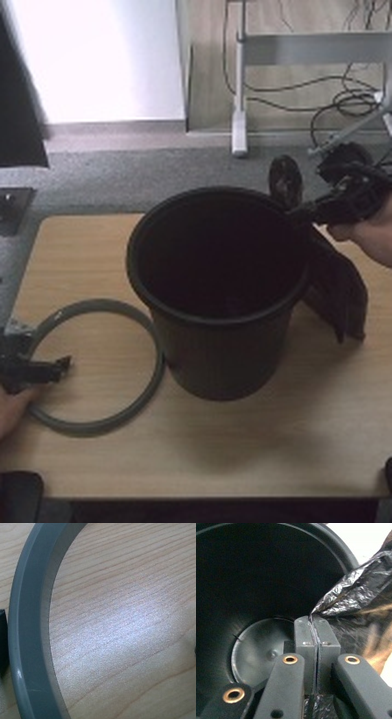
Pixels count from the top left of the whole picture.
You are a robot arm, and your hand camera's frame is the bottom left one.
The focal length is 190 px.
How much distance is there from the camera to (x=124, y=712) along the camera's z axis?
86mm

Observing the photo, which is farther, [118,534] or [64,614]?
[118,534]

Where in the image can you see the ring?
(31, 626)

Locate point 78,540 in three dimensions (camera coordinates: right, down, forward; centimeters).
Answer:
(-1.3, -5.2, 12.3)

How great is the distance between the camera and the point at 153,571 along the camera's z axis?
0.383 feet

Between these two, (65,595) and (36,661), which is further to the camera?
(65,595)

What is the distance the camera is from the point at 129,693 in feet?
0.292

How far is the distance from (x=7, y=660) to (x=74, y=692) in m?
0.033

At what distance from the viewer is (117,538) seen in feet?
0.413

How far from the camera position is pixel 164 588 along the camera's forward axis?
113 mm

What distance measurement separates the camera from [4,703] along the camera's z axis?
84 mm

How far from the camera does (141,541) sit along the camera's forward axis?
126 millimetres

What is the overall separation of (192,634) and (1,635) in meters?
0.094

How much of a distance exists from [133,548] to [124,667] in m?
0.076

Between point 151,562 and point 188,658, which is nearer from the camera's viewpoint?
point 188,658

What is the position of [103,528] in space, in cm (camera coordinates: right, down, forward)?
(0.4, -6.2, 12.9)

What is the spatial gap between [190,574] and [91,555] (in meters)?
0.062

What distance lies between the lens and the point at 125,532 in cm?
12.8
